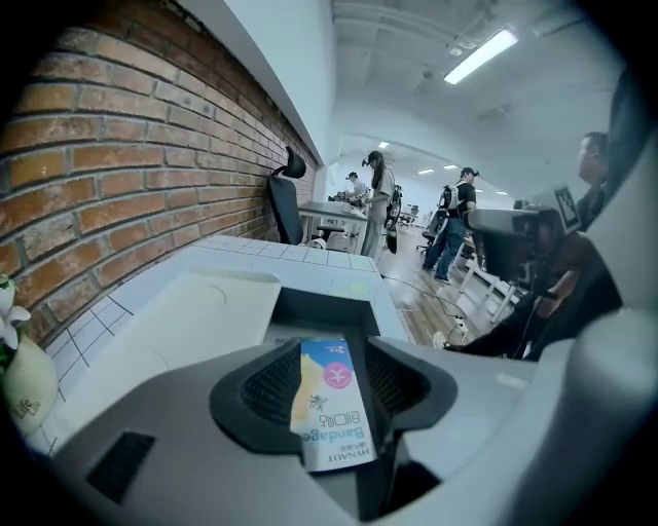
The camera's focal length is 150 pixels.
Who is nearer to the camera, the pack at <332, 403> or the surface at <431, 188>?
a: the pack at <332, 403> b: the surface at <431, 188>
a
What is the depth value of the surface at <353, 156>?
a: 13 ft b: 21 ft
a
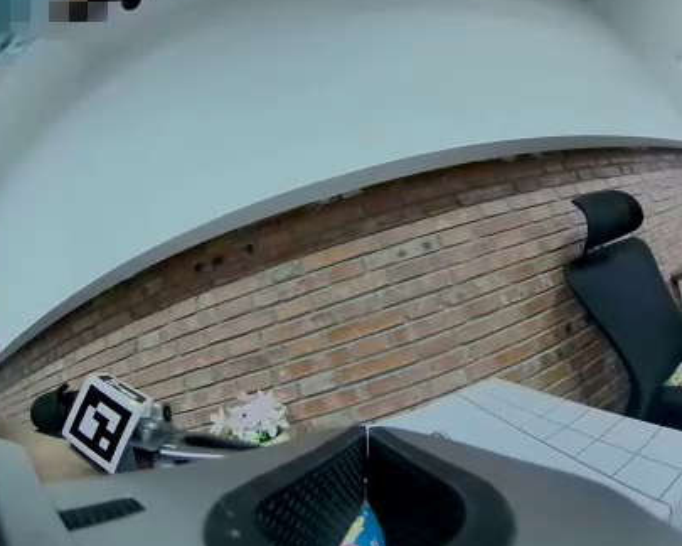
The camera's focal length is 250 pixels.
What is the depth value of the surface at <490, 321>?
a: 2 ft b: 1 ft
a
